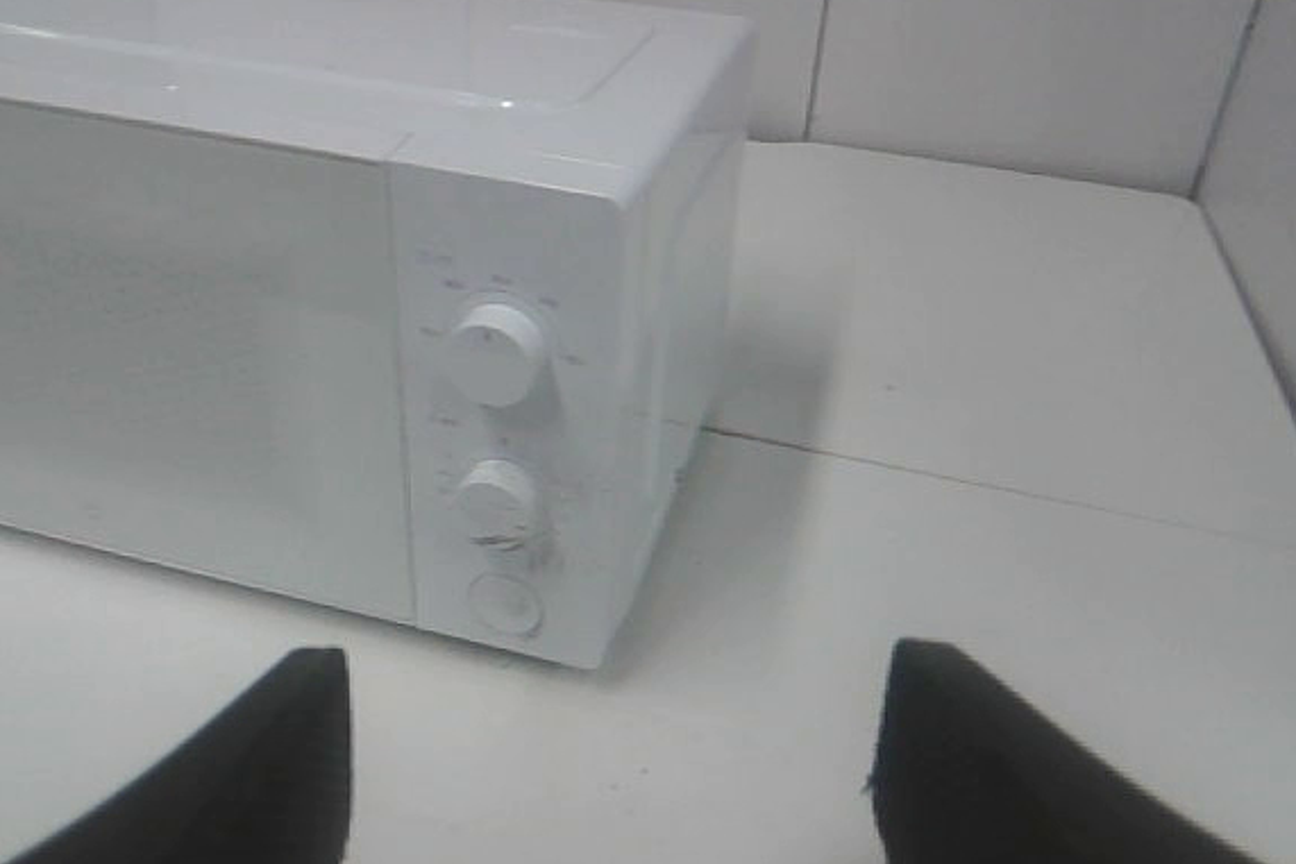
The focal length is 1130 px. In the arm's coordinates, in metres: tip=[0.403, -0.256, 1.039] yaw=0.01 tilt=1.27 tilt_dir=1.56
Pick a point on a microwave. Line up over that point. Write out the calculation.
Microwave: at (250, 314)
Where the gripper would land: below the image
Gap right in the image: about -0.135 m
Gap up in the image: about 0.333 m
Image right, in the arm's axes = (cos(yaw), sin(yaw)) = (cos(0.01), sin(0.01)) = (1.000, 0.010)
Image up, in the arm's axes = (-sin(yaw), cos(yaw)) = (-0.010, 1.000)
Move = gap right * image right + gap up * image up = -0.135 * (1.000, 0.010) + 0.333 * (-0.010, 1.000) = (-0.138, 0.332) m
New position = tip + move = (0.403, -0.256) + (-0.138, 0.332) = (0.265, 0.076) m
Length of the move = sqrt((-0.138)^2 + 0.332^2) = 0.360 m
Already lined up (within 0.02 m)? 0.360 >= 0.02, so no
